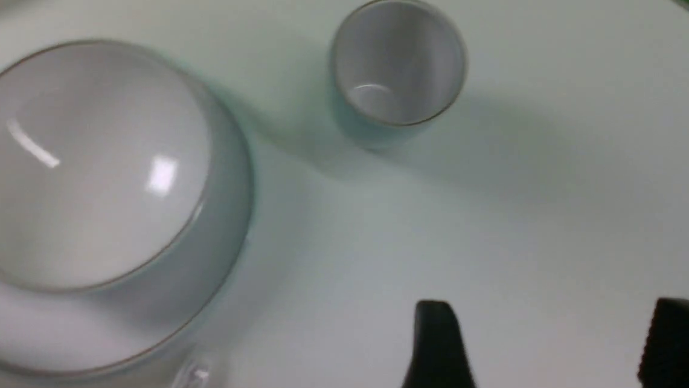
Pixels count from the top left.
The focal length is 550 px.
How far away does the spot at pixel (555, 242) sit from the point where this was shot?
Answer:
13.8 in
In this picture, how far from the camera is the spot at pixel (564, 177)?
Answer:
14.3 in
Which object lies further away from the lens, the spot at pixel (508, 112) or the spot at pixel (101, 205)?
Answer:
the spot at pixel (508, 112)
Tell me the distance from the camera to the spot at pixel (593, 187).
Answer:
14.3 in
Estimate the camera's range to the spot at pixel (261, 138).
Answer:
13.5 in
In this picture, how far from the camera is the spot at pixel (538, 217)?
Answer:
13.9 in
